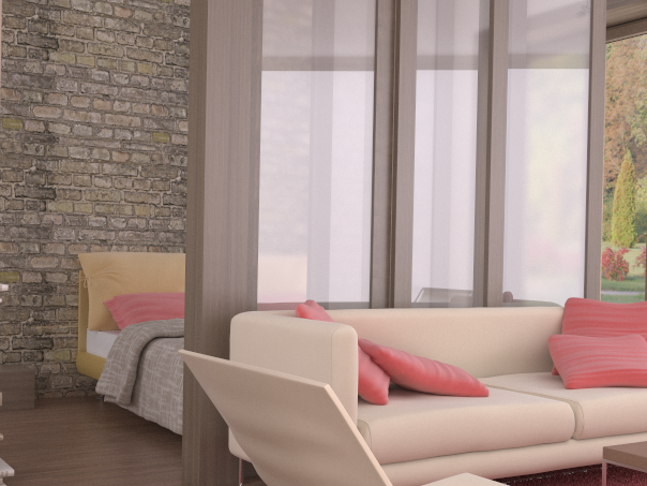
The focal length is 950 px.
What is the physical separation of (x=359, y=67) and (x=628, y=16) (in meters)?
3.09

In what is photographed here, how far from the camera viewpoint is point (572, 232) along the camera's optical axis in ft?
16.7

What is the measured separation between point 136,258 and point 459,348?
2991mm

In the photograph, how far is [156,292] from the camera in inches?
258

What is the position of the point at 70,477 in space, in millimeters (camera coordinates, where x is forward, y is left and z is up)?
(4207, 1095, -1019)

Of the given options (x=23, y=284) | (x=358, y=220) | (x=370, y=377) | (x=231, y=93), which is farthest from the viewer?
(x=23, y=284)

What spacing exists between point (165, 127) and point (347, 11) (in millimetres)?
2749

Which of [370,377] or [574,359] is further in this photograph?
[574,359]

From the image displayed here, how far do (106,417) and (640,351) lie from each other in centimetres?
317

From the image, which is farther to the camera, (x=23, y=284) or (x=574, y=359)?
(x=23, y=284)

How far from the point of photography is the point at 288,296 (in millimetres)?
4342

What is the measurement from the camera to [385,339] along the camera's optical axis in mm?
4177

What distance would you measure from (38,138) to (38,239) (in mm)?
667

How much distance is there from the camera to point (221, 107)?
160 inches

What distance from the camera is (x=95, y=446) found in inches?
192

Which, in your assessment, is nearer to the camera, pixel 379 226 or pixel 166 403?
pixel 379 226

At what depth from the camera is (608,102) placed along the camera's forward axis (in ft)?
23.0

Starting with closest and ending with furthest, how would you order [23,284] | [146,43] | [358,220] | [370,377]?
[370,377]
[358,220]
[23,284]
[146,43]

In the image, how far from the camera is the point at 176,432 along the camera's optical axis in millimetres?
4817

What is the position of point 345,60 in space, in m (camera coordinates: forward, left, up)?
(4.49, -0.11, 0.85)

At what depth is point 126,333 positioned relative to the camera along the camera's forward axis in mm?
5545

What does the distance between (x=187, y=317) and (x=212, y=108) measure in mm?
892

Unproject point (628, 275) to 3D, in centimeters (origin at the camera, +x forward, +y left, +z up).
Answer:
(680, -223, -23)
